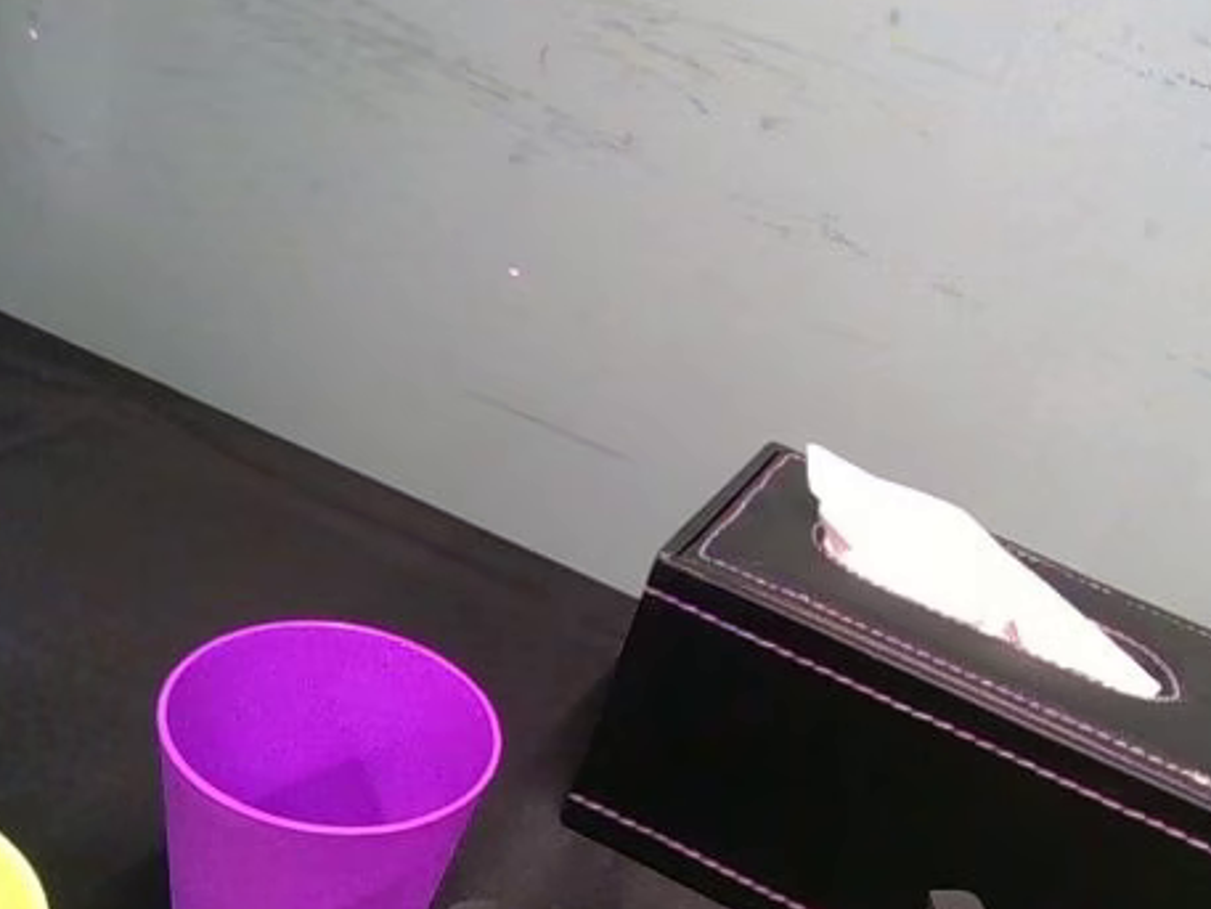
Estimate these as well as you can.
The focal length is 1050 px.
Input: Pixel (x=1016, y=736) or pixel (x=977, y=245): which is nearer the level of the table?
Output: Pixel (x=1016, y=736) is lower.
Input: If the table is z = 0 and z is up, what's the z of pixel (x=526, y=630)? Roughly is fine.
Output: Its height is 0 inches.
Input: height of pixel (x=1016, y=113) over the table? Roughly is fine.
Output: It's 9 inches up.
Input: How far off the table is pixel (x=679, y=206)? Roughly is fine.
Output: Its height is 5 inches.
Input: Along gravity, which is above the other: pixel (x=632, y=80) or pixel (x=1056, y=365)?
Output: It's pixel (x=632, y=80).
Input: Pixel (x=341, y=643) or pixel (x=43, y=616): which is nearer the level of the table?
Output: It's pixel (x=43, y=616).
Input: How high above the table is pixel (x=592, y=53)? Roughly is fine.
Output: Its height is 7 inches.
